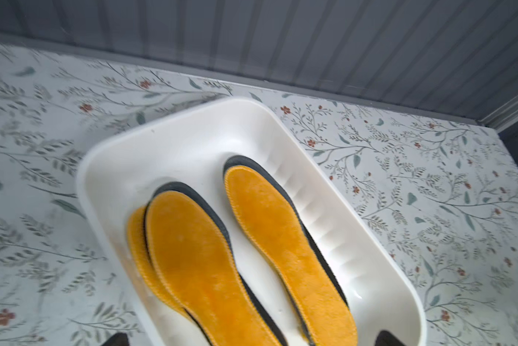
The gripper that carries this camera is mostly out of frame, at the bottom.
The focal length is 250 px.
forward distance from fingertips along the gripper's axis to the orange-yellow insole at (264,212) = 20 cm
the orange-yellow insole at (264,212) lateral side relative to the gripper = Right
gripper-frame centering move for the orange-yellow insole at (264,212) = 2 cm to the right / 6 cm down
